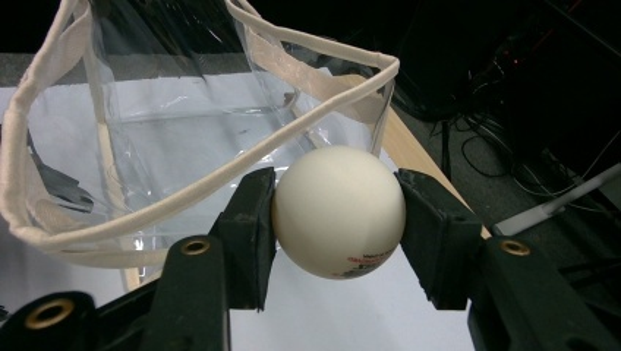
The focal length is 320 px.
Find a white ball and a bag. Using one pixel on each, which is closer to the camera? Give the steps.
White ball: pixel (337, 211), depth ~ 8.2 cm
Bag: pixel (176, 138), depth ~ 37.7 cm
Depths: 8.2 < 37.7
Answer: white ball
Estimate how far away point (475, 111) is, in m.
1.766
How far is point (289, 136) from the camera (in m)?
0.175
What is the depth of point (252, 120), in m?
0.428
